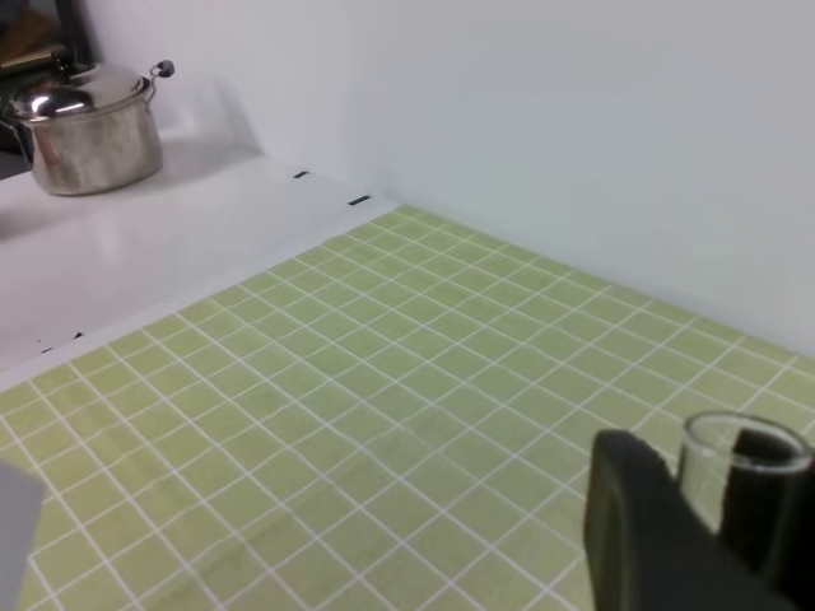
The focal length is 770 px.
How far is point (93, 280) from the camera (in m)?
0.92
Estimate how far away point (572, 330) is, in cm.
73.0
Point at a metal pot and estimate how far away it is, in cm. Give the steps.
Position in the image: (83, 126)
Endpoints: (86, 194), (87, 69)
Apparent size = √((87 - 86)² + (194 - 69)²) = 125 px
Physical size ≈ 18.8 cm
Distance = focal length · physical size / apparent size = 770 · 18.8 / 125 = 115.8 cm
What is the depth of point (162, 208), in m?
1.09
